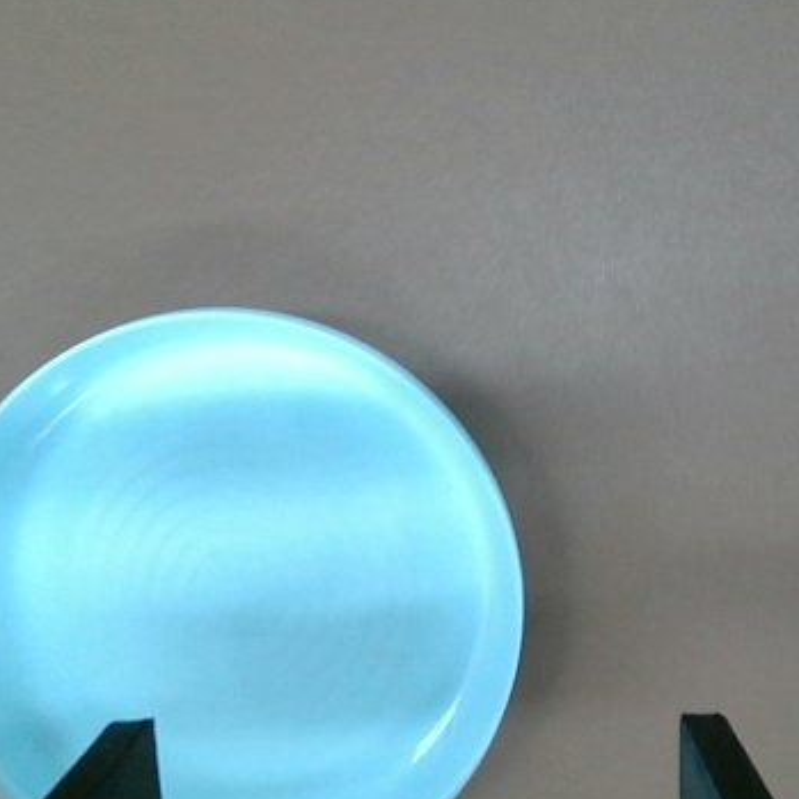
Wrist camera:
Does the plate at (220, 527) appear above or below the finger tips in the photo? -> Above
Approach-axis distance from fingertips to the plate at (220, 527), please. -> Around 12.1 cm
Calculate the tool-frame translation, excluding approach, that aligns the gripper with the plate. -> 7.0 cm to the left, 0.9 cm up
